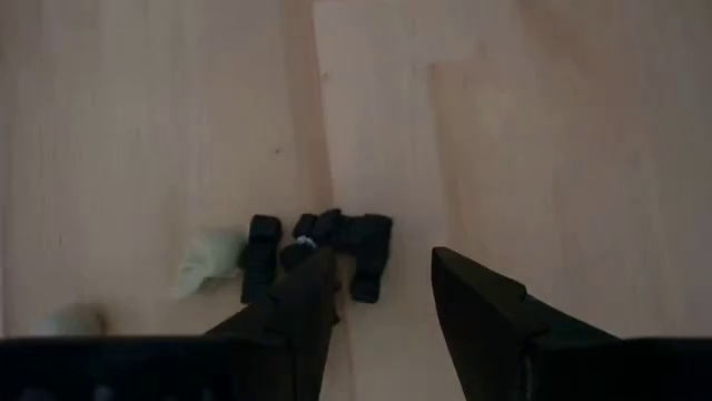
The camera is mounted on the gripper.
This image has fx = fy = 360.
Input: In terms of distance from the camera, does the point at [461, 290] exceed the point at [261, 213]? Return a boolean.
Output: False
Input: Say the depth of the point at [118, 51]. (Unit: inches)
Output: 6.3 in
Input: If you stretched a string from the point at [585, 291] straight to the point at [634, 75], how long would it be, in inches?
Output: 3.9 in
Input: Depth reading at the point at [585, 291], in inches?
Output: 5.9 in
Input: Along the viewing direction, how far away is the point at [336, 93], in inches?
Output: 6.2 in
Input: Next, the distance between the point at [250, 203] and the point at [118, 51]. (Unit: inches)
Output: 3.6 in
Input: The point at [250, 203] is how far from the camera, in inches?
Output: 6.0 in
